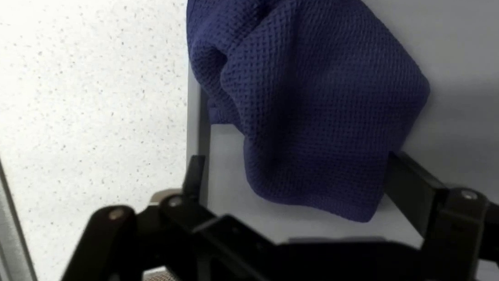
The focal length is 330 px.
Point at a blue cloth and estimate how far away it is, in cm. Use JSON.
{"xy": [310, 78], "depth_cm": 26.6}
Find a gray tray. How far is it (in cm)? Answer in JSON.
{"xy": [451, 14], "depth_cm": 27.5}
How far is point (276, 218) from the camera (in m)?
0.345
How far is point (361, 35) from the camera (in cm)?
25.0
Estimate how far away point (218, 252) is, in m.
0.088
